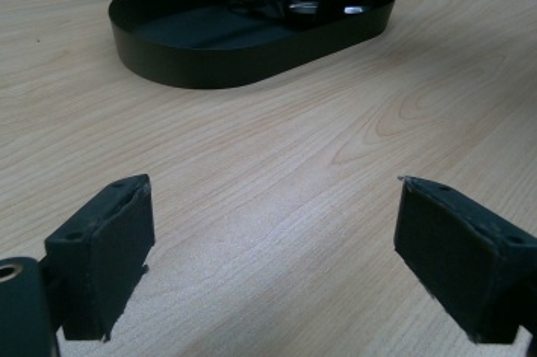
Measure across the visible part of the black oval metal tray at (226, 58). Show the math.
Physical span: about 22.1 cm
Edges: (115, 41), (362, 41)
Span in the image = 362 - 115 = 247 px
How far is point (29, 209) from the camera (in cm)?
16.5
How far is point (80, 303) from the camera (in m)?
0.07
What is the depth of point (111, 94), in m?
0.24
